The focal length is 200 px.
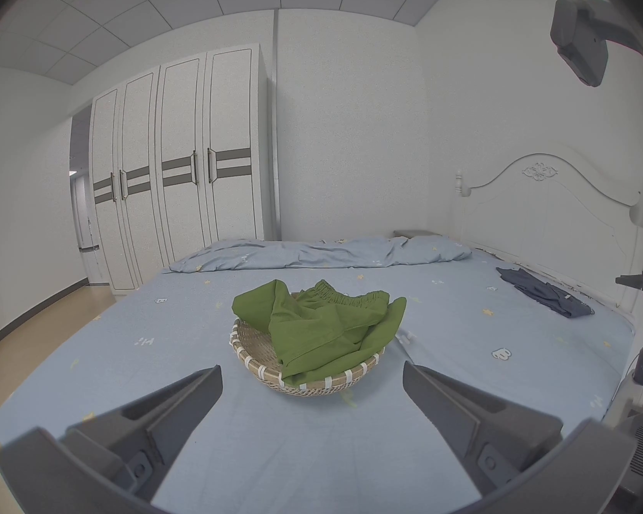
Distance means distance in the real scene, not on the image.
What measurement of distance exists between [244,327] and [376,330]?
0.771 feet

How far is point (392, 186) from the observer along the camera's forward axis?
6.191 feet

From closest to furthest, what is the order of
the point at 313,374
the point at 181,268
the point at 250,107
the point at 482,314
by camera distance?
1. the point at 313,374
2. the point at 482,314
3. the point at 181,268
4. the point at 250,107

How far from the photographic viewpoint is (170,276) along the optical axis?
79.2cm

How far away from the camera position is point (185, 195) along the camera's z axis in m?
1.220

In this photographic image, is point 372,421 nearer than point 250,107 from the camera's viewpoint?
Yes

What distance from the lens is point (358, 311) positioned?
1.005 ft

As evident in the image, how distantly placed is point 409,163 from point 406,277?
1.584 m

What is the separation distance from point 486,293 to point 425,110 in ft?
6.756

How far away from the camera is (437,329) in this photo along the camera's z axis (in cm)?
42.6

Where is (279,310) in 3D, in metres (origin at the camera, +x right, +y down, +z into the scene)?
(-0.062, 0.080, 0.287)

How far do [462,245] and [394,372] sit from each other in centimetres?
108.3

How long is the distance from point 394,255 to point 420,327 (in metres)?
0.549

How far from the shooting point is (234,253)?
0.934 meters

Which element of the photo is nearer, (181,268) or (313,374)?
(313,374)

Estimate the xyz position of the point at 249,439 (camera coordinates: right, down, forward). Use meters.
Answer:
(-0.092, 0.238, 0.190)

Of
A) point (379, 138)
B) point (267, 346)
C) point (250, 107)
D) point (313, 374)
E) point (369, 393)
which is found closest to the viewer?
point (313, 374)

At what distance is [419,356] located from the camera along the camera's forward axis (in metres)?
0.342

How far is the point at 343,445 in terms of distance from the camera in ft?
0.621

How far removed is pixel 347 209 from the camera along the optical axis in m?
1.897

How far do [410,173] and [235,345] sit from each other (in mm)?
2148

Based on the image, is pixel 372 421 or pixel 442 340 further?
pixel 442 340

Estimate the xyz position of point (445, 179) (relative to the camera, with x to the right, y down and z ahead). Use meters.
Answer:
(1.139, -0.725, 1.627)
